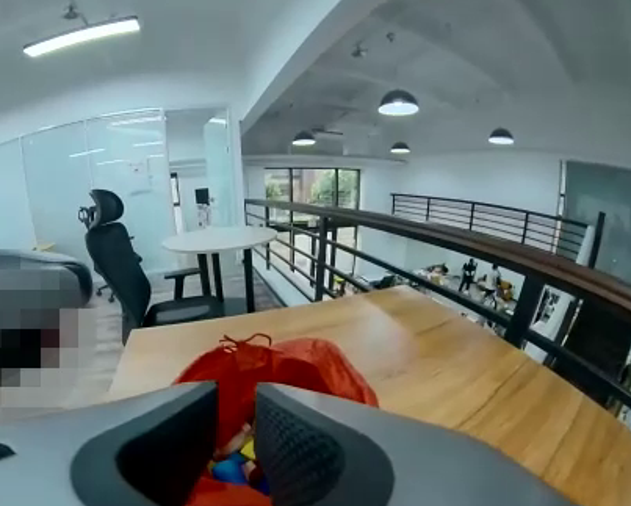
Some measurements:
Of the two, pixel (248, 151) and pixel (456, 315), which is closest to the camera? Answer in a sentence.
Between pixel (248, 151) and pixel (456, 315), the lens is nearest to pixel (456, 315).
Find the distance between pixel (135, 124) and the camera. Roughly is fine. Answer in a sentence.
Along the camera's viewing axis, pixel (135, 124) is 2.3 m out.
I'd like to know the distance between pixel (248, 151) and pixel (456, 315). Roughly is fine. Answer in a sentence.
From pixel (248, 151) to pixel (456, 315) it is 5.7 m.
Give me the range from the camera to pixel (63, 229). Roughly is fine. Answer in a sentence.
The distance between the lens and pixel (63, 229) is 2.0 m.
What is the distance between the camera and pixel (230, 157)? Roughly is fine. Answer in a sentence.
Seen from the camera, pixel (230, 157) lies at a depth of 3.1 m.
Let me know the depth of pixel (226, 63). Roughly is fine. Answer in a sentence.
Judging by eye, pixel (226, 63) is 2.6 m from the camera.
Pixel (74, 127) to pixel (230, 157), how far? Roughly is fine. Answer in a sentence.
The distance of pixel (74, 127) from pixel (230, 157) is about 2.3 m.
camera to pixel (74, 127) distance pls
Roughly is fine. Answer in a sentence.
The camera is separated from pixel (74, 127) by 1.8 m.
